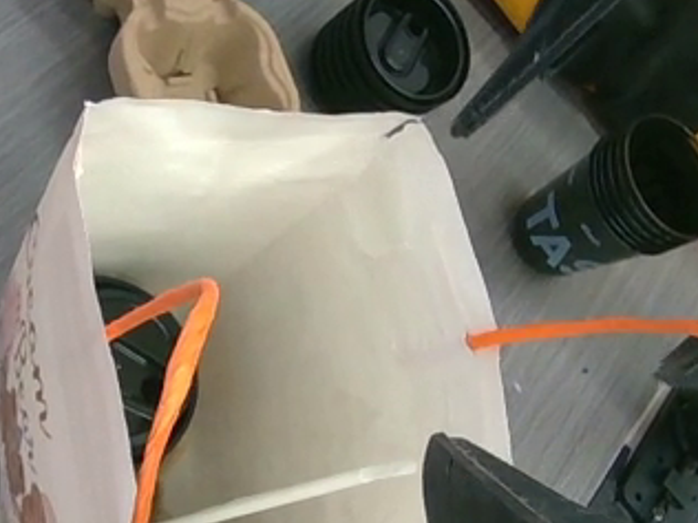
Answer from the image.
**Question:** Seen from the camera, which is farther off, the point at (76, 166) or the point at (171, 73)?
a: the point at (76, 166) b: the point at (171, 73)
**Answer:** b

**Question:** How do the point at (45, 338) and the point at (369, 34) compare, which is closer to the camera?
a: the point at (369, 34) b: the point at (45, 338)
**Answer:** b

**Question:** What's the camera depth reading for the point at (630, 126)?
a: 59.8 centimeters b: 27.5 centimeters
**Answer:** a

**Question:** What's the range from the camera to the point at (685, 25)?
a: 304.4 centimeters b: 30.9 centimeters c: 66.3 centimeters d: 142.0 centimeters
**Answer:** c

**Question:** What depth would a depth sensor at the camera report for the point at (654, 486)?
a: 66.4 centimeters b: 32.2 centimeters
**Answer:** a

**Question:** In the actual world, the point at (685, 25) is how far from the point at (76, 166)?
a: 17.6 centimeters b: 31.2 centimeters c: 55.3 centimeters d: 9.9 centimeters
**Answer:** c

